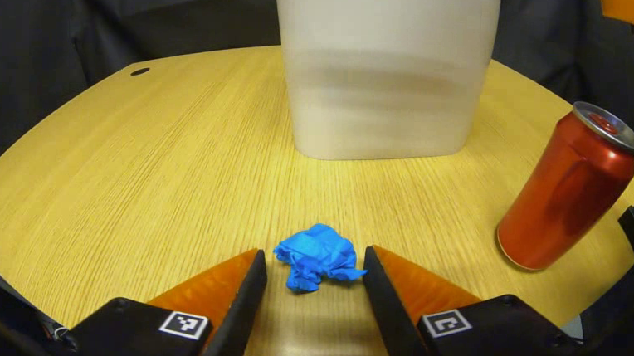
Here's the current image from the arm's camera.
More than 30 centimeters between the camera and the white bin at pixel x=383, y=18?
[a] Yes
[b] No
b
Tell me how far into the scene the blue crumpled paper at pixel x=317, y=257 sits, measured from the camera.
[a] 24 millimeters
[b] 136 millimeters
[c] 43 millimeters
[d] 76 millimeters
b
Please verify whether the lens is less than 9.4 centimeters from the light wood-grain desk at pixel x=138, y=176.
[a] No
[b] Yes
a
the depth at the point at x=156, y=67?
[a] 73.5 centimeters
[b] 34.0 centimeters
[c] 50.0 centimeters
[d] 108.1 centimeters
c
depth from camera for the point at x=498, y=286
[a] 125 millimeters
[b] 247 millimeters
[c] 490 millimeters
a
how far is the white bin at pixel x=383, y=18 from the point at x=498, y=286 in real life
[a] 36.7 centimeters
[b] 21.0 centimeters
b
